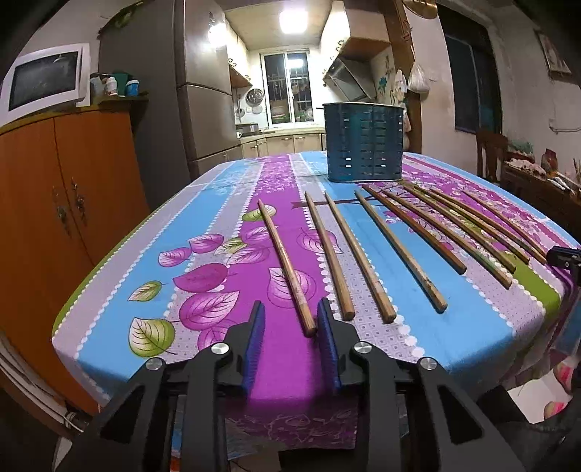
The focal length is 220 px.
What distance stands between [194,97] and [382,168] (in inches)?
33.89

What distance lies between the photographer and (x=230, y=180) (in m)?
0.47

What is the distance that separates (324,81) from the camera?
278.3 centimetres

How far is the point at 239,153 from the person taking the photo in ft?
4.32

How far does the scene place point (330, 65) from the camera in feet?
6.66

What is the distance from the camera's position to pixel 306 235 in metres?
0.22

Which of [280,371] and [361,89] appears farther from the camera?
[361,89]

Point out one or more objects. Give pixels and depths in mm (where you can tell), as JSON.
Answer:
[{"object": "orange wooden cabinet", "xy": [55, 203]}, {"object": "blue slotted utensil holder", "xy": [365, 142], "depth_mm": 333}]

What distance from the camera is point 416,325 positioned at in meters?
0.11

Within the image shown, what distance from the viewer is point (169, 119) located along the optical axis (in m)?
0.75

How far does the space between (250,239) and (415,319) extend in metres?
0.17

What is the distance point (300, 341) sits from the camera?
117 mm

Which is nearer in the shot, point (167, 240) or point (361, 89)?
point (167, 240)

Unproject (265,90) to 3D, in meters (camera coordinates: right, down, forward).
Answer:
(-0.398, -2.558, 2.969)

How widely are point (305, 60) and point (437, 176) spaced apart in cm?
374.0

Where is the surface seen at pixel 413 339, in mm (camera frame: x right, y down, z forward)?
(70, 52, 105)

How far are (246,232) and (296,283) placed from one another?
107 millimetres

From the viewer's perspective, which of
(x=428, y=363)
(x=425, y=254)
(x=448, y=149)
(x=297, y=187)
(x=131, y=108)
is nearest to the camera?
(x=428, y=363)
